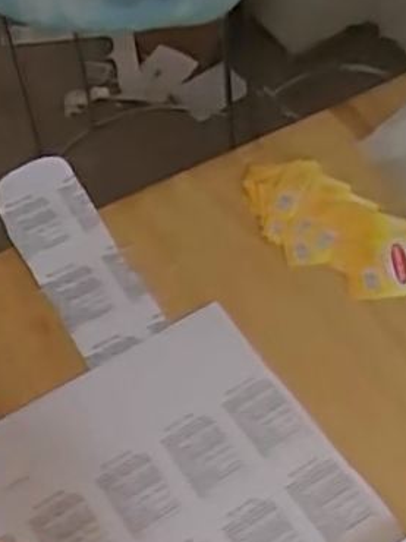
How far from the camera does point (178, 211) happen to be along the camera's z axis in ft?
1.836

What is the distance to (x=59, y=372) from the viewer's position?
1.637 feet

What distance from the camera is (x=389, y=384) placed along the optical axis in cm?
48.7

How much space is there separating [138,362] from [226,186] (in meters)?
0.130

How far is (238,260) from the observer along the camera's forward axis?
539mm

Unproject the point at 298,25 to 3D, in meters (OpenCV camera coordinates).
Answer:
(0.135, -0.343, 1.288)

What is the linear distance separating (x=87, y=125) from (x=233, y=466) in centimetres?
86.7

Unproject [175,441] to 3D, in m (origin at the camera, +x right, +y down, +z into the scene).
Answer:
(-0.015, 0.091, 0.471)

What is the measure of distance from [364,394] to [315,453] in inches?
1.79

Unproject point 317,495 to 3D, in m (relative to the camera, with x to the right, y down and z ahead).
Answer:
(0.059, 0.116, 0.449)

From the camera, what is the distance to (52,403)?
488 millimetres

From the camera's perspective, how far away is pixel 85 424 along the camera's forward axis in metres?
0.478

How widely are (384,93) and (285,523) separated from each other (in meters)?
0.299

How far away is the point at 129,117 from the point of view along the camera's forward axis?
1256 mm

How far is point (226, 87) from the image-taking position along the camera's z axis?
4.067ft

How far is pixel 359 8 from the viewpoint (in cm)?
126.8

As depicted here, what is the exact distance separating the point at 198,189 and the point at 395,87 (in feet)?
0.496
